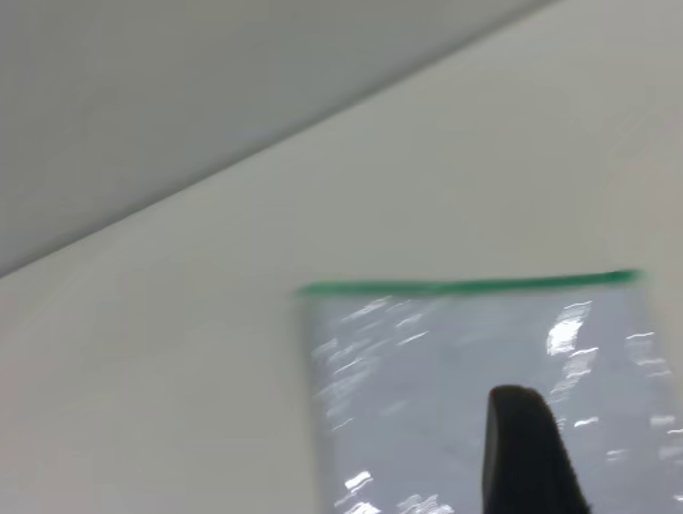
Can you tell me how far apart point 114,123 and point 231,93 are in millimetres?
99

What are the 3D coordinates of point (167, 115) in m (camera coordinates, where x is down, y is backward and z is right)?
(-0.113, -0.646, -0.139)

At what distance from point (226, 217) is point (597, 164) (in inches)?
12.73

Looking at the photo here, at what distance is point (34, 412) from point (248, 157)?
0.275 metres

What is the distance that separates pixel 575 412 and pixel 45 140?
1.430 ft

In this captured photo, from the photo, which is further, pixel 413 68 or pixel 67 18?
pixel 413 68

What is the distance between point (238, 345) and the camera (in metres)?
0.621

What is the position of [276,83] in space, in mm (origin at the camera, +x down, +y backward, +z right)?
(-148, -683, -55)

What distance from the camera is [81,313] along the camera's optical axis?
2.109 feet

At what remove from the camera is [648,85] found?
0.740 meters

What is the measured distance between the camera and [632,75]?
74.7 centimetres

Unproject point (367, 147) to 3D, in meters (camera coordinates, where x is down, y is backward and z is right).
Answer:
(-0.098, -0.709, 0.023)

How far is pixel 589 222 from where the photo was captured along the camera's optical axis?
2.169 feet

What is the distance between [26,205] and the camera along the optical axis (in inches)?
25.45

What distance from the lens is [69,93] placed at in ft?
1.898

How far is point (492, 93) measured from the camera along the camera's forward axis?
2.423 feet

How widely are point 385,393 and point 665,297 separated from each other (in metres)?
0.232

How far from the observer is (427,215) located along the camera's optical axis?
668 mm

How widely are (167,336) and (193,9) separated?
0.246 m

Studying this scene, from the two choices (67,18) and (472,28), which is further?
(472,28)
